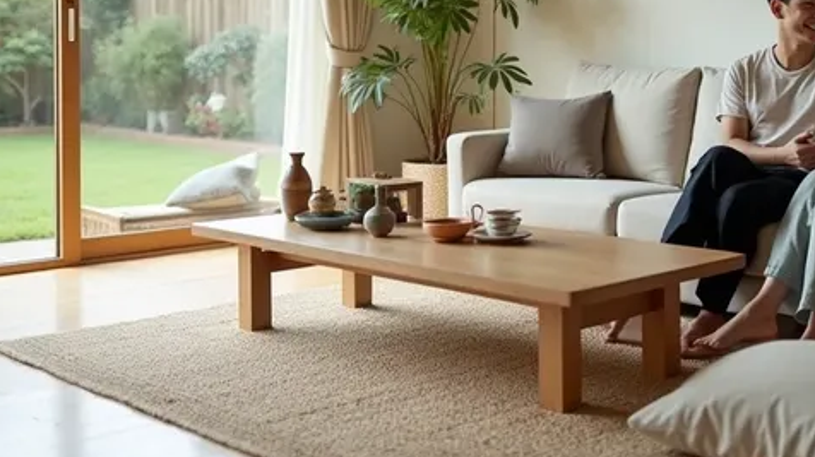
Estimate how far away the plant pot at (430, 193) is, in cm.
531.2
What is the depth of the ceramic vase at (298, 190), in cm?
392.4
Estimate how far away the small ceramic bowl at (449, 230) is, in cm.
342.8
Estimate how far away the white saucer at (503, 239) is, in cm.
342.2
